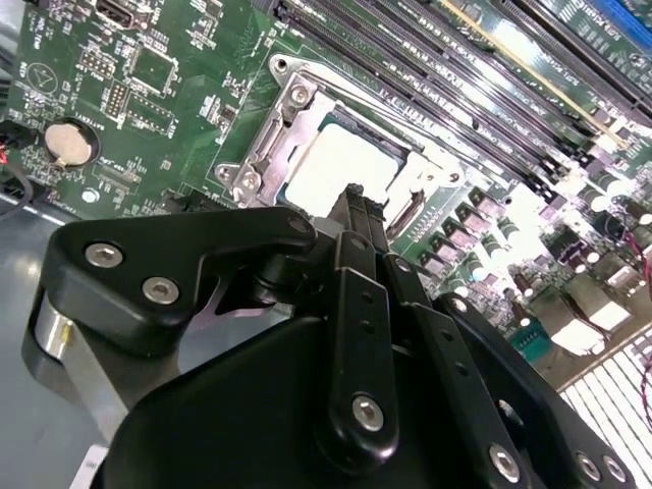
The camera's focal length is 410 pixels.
Which of the two, the point at 489,235 or the point at 609,456, is further from the camera? Answer in a sentence. Answer: The farther one is the point at 489,235.
Nearer to camera: the point at 371,102, or the point at 139,232? Tell me briefly. Answer: The point at 139,232, it seems.
Using depth, how far is the point at 371,102 from the socket @ 336,168? Answer in a sentence. Answer: The distance is about 32 millimeters.
distance from camera to the point at 207,48? Tell me briefly. Answer: Somewhere near 164 millimeters.
